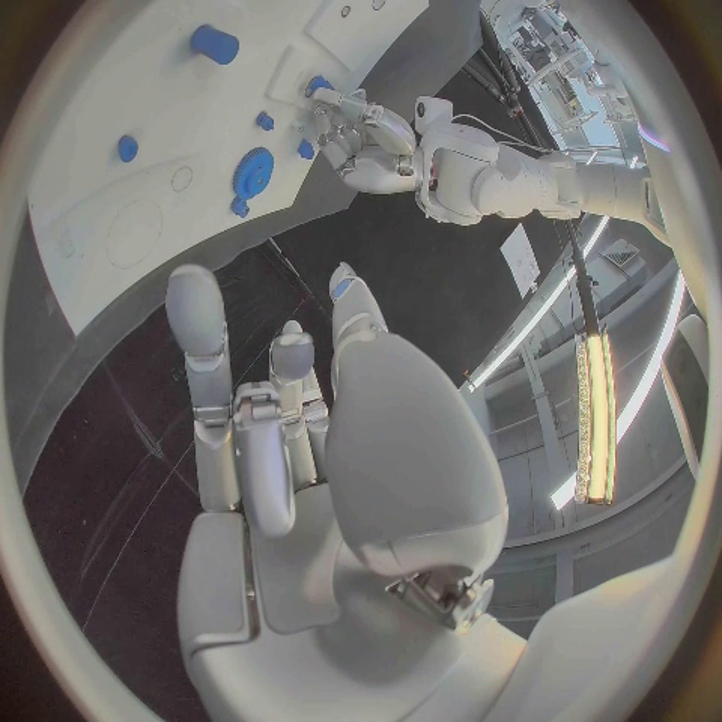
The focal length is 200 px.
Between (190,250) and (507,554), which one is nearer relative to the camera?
(190,250)

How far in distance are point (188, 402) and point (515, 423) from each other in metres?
3.379

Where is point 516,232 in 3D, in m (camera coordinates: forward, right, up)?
(0.869, 0.948, 0.596)

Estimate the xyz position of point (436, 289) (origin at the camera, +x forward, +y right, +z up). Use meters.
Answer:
(0.980, 0.432, 0.293)

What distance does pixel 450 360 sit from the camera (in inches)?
42.28

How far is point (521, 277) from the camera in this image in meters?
0.934

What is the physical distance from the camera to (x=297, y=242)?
2.998 ft

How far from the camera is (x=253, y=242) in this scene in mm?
351

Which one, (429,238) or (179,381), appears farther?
(429,238)

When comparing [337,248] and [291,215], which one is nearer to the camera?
[291,215]

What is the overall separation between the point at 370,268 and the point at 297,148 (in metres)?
0.744

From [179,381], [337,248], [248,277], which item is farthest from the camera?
[337,248]

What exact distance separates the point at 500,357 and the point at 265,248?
96.88 inches

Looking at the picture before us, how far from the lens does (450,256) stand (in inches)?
36.78

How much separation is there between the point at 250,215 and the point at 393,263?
792 millimetres

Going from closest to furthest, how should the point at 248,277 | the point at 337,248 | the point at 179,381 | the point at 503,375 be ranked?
the point at 179,381, the point at 248,277, the point at 337,248, the point at 503,375

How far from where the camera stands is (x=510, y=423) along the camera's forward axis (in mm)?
2401

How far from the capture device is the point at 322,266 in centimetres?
95.1

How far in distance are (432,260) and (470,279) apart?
0.763ft

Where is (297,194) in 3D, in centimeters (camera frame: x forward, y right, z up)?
(35.8, -11.7, 27.3)

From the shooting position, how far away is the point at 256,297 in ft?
2.592

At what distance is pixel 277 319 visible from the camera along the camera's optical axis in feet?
2.767

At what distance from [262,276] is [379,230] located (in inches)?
22.70
